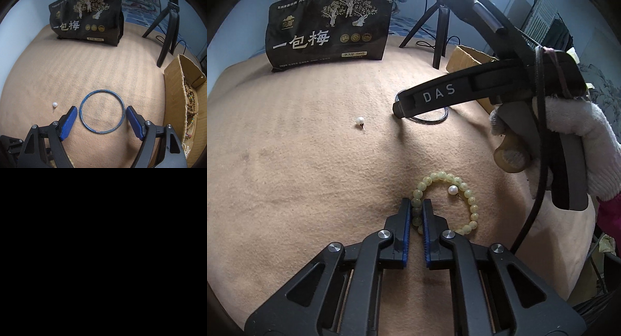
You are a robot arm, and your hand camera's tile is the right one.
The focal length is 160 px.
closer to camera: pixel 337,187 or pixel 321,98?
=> Pixel 337,187, by the look of it.
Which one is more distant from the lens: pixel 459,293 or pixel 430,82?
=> I think pixel 430,82.
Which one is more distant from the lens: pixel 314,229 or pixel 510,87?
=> Pixel 314,229 is the more distant one.
